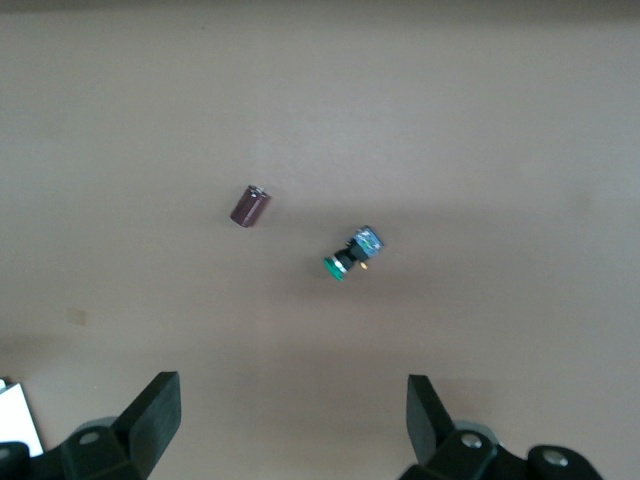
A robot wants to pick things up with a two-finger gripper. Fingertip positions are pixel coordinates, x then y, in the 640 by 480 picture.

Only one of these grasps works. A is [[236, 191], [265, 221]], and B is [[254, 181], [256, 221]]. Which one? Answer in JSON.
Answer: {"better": "A", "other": "finger_hits_object"}

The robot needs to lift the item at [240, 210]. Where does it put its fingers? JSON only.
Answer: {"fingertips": [[235, 195], [267, 216]]}

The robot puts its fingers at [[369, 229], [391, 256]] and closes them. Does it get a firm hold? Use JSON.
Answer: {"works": false, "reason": "finger_hits_object"}

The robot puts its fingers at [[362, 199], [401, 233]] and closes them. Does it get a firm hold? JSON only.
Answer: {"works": false, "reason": "misses"}

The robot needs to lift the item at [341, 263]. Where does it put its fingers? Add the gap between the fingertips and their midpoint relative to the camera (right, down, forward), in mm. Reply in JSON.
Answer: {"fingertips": [[340, 236], [369, 270]], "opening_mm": 61, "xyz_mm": [44, 17, 525]}

